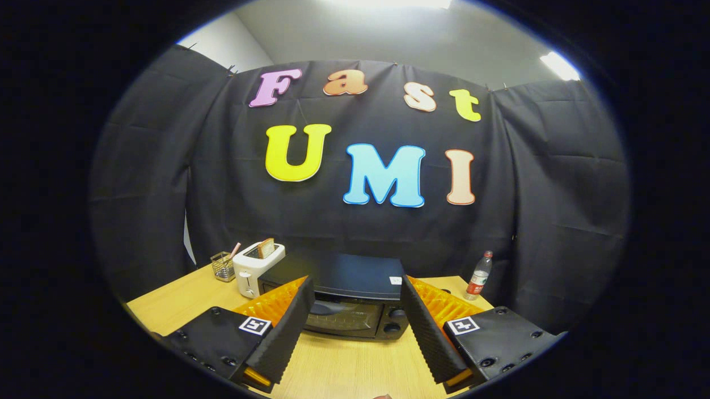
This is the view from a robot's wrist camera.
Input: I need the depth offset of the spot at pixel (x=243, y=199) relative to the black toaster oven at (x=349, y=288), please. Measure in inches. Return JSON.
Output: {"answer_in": 19.3}
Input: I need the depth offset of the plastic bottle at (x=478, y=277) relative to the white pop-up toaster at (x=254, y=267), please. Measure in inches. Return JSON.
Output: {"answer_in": 2.4}
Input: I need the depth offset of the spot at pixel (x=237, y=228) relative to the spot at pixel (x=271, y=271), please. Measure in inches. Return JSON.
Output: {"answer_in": 18.0}
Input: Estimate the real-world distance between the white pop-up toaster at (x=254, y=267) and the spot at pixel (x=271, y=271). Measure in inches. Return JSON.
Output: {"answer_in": 4.1}
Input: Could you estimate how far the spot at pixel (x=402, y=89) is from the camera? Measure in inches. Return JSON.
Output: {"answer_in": 31.9}
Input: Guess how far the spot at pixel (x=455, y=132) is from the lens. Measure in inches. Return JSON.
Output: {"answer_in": 31.7}
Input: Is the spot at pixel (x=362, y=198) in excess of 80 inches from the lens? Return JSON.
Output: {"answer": false}
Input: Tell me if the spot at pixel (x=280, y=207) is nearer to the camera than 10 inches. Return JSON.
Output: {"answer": false}
